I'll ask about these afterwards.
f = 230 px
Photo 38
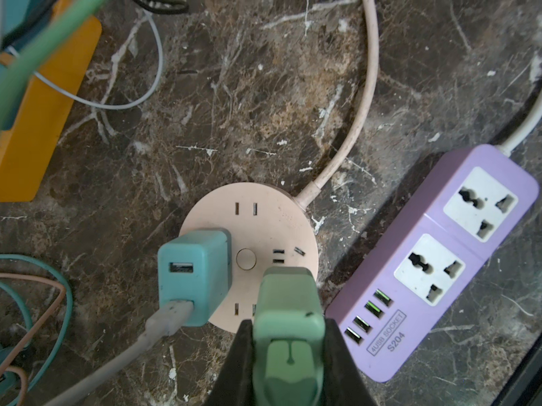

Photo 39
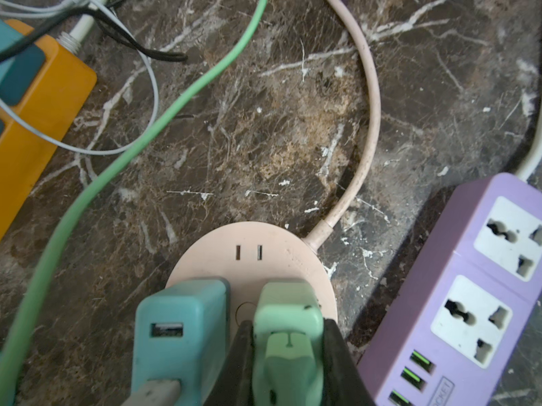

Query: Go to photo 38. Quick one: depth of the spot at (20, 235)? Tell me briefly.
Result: 21.7 cm or so.
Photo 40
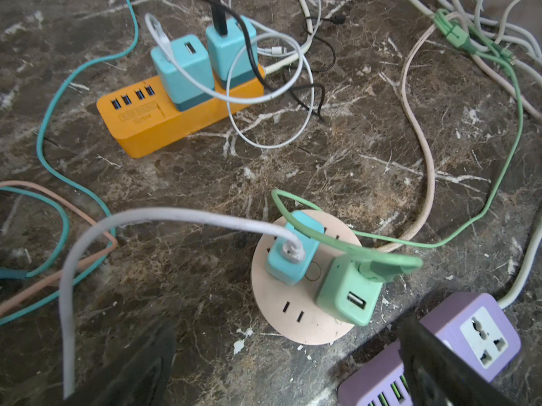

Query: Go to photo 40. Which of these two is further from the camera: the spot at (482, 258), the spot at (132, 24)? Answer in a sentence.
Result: The spot at (132, 24) is farther.
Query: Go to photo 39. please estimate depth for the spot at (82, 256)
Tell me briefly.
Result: About 17.3 cm.
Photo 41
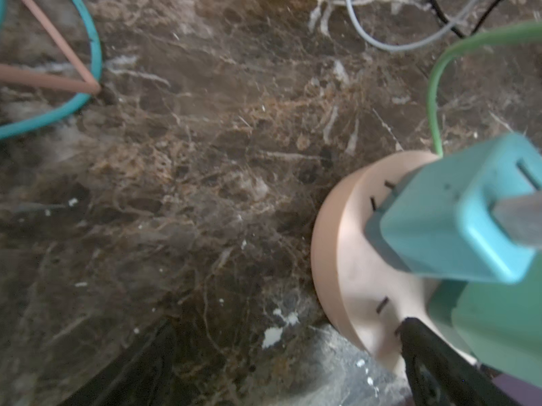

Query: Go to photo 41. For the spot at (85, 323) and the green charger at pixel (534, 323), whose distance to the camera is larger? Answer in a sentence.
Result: It would be the spot at (85, 323).
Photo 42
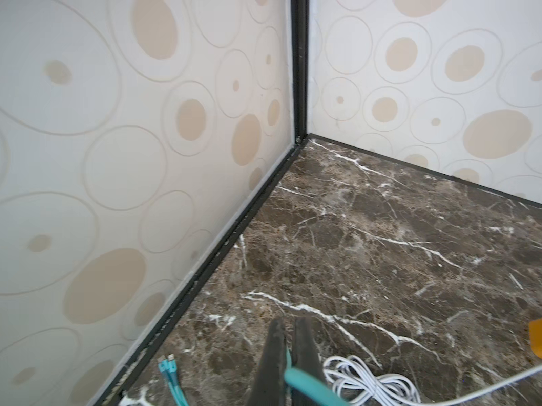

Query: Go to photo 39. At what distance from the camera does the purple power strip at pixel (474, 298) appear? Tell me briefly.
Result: Roughly 11.5 cm from the viewpoint.
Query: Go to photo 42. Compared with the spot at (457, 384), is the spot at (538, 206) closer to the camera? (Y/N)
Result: N
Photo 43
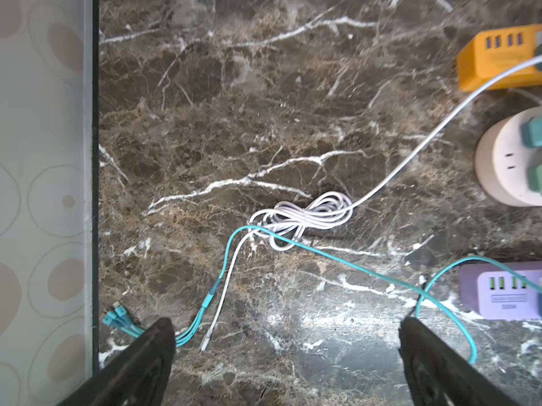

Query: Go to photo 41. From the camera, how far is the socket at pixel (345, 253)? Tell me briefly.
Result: About 9.6 cm from the camera.
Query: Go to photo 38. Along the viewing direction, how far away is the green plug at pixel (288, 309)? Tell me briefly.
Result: 7.5 cm from the camera.
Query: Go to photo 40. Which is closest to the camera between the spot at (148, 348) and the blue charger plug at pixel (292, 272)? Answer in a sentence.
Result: That would be the spot at (148, 348).
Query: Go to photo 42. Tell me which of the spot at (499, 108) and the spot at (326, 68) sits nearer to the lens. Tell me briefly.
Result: The spot at (499, 108), I think.
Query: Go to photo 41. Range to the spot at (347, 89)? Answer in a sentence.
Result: It's about 14.0 cm away.
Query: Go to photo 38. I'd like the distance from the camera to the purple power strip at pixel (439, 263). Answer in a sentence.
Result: I'd say 13.9 cm.
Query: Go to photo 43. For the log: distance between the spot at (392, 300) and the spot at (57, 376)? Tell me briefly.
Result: Estimated: 48.5 cm.
